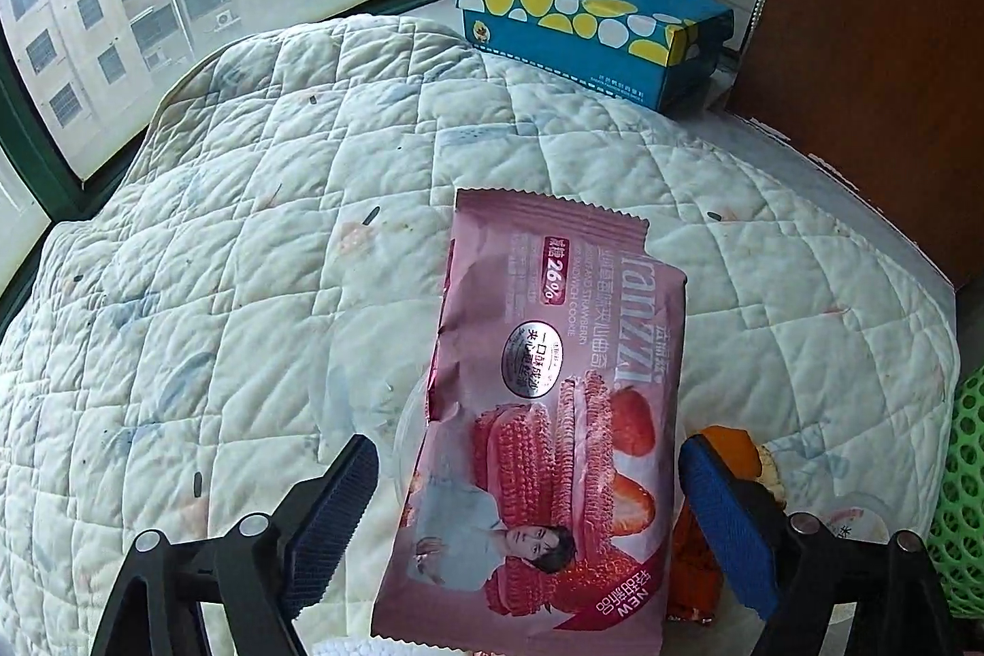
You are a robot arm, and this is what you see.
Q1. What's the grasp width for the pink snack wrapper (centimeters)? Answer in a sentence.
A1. I'd estimate 6.5 cm.

